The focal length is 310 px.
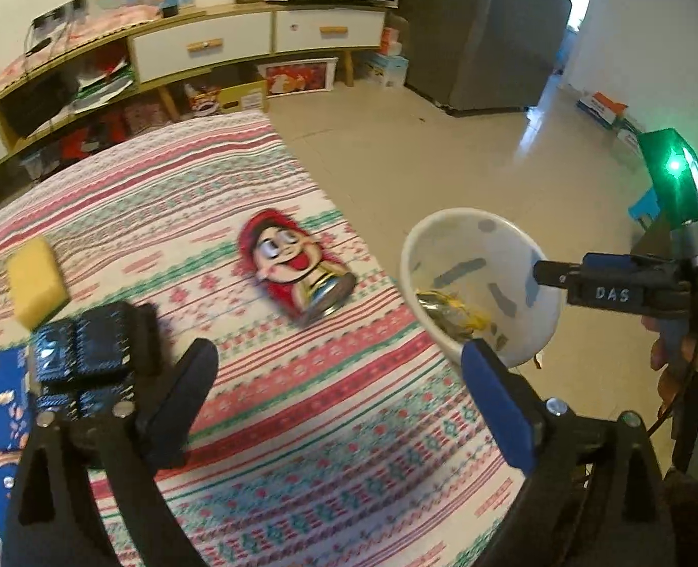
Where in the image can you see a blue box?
[4,405]

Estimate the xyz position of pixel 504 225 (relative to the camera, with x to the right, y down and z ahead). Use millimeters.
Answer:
(185, -65, 336)

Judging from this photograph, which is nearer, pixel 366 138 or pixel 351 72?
pixel 366 138

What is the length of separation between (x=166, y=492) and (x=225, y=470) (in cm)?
4.7

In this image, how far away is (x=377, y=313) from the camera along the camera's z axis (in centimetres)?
24.8

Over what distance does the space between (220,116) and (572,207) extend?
1170 millimetres

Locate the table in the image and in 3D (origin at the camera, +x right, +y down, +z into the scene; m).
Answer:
(352, 445), at (0.003, 0.104, 0.182)

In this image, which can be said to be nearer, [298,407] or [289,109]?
[298,407]

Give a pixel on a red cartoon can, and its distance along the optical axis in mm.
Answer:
[297, 272], 195 mm

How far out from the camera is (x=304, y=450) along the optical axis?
0.578ft

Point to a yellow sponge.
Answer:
[35, 288]

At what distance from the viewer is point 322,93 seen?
110.4 centimetres

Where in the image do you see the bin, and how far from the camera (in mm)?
(515,236), 333 mm

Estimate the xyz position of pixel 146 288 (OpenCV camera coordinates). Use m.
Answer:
(-0.168, 0.008, 0.222)

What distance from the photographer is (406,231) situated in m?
0.74

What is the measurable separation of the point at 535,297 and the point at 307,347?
0.27 m

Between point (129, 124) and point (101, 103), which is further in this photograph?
point (129, 124)

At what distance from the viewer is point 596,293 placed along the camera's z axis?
0.449 feet

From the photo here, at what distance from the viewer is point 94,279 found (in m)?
0.21

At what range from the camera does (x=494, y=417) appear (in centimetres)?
8.3

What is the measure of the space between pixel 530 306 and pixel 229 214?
34.9 cm

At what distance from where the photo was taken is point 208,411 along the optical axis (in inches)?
7.14
